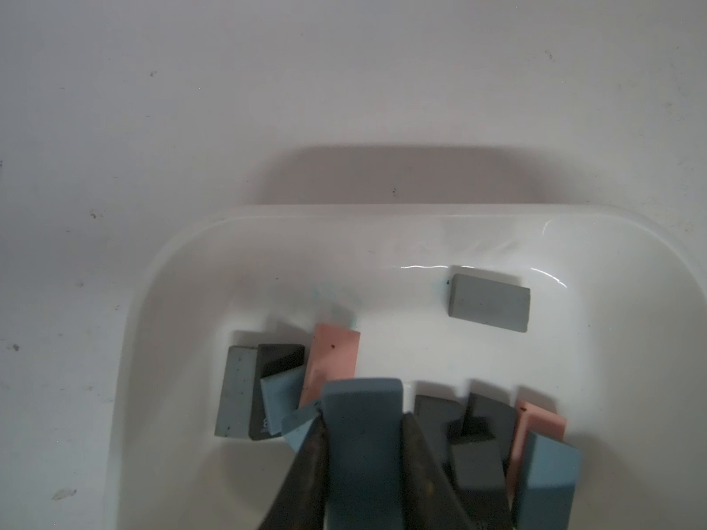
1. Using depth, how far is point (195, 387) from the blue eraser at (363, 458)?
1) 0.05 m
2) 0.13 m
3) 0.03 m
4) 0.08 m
2
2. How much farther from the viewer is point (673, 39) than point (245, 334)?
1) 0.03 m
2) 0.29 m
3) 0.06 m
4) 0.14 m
1
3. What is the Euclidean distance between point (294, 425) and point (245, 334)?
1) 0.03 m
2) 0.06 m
2
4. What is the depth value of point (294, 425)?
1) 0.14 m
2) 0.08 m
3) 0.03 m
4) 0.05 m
1
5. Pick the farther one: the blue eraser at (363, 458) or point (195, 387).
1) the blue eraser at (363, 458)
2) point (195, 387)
2
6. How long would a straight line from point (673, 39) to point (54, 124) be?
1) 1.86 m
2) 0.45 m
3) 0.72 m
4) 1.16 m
2
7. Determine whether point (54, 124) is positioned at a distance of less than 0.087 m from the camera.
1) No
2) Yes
1
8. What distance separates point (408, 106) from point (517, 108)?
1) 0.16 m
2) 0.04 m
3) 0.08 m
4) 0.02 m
3
